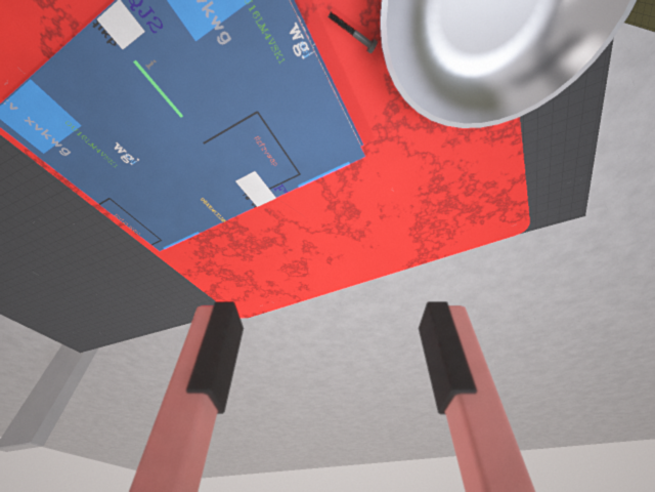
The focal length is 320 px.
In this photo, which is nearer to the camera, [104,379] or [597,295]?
[597,295]

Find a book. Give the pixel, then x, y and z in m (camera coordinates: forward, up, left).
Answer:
(185,112), at (0.208, 0.088, 0.093)

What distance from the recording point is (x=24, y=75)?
0.211 m

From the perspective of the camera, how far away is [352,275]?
0.351 m

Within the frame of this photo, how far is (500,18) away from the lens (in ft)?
0.601

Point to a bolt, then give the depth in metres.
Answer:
(354, 33), 0.187 metres

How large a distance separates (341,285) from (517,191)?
0.197m

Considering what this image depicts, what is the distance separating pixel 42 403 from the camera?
1.370 m

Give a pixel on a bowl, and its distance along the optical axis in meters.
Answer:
(492, 53), 0.195 meters

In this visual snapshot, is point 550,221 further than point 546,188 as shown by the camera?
Yes

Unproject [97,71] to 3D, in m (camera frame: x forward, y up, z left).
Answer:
(0.191, 0.105, 0.139)

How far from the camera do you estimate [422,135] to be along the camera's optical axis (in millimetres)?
237

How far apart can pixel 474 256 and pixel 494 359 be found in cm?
101.6

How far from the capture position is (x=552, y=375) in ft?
6.979

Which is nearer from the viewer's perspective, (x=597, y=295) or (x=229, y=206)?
(x=229, y=206)

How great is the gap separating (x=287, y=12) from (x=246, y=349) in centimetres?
195.0

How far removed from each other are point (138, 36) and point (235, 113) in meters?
0.063

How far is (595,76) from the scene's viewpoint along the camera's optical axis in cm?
20.8

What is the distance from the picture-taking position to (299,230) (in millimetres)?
305

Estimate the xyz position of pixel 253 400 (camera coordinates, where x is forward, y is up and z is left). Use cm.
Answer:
(249.9, -121.7, 58.6)
